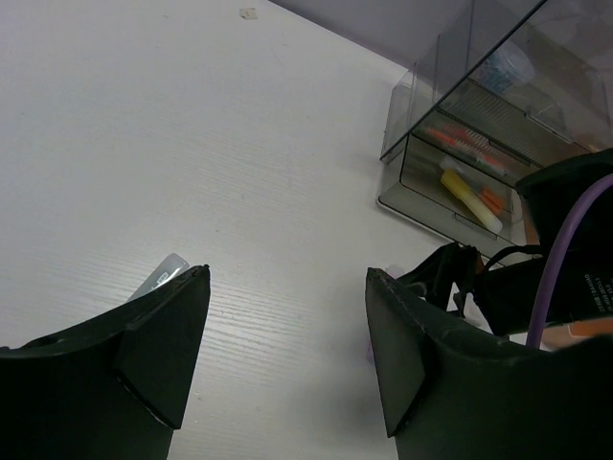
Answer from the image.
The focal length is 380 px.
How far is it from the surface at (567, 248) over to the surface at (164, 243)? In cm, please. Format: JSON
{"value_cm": 33.8}
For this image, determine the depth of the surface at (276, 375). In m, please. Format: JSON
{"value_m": 0.358}
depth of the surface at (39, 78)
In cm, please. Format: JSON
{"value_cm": 38.4}
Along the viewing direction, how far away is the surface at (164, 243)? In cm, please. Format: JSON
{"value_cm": 36.5}
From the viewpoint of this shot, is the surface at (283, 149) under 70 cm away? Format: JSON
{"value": true}
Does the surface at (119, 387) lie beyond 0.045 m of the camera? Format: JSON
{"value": true}
